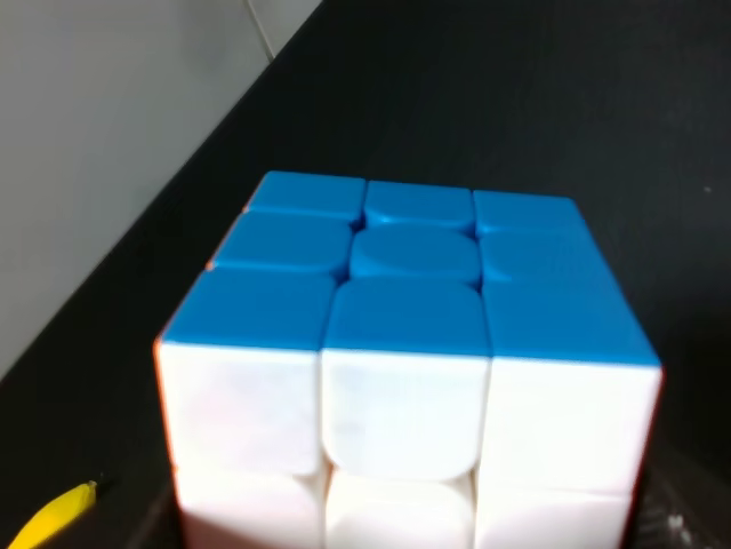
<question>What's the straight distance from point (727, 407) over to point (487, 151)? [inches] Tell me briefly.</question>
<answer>The distance of point (727, 407) from point (487, 151) is about 7.7in.</answer>
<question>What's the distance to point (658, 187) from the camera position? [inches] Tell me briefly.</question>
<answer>In camera coordinates, point (658, 187) has a depth of 15.3in.</answer>
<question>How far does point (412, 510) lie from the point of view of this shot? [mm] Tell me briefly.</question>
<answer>Seen from the camera, point (412, 510) lies at a depth of 80mm.</answer>
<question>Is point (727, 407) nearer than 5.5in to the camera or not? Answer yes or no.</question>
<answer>no</answer>
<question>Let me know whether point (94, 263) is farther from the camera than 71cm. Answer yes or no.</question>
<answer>no</answer>
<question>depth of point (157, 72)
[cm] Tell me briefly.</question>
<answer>The z-distance from the camera to point (157, 72) is 46.9cm.</answer>
